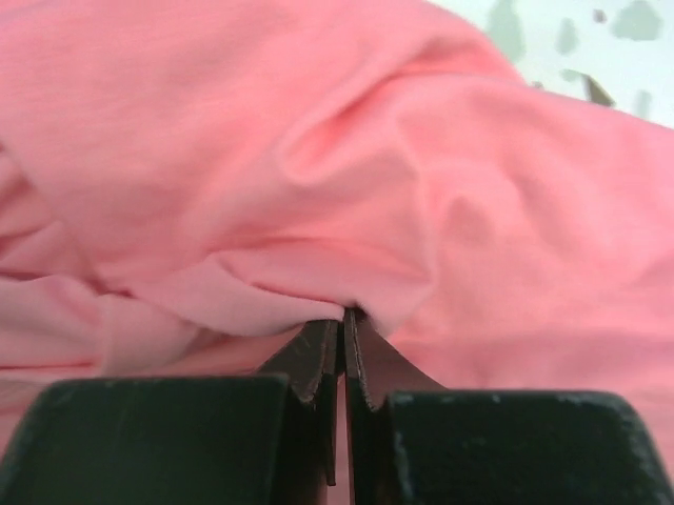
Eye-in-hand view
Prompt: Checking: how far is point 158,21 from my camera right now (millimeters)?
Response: That's 119 millimeters.

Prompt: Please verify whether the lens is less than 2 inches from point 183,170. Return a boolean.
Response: False

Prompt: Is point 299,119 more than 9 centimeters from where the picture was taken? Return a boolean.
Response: True

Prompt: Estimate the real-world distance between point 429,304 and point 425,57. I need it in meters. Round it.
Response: ~0.08 meters

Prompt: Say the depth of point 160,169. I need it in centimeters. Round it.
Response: Its depth is about 13 centimeters.

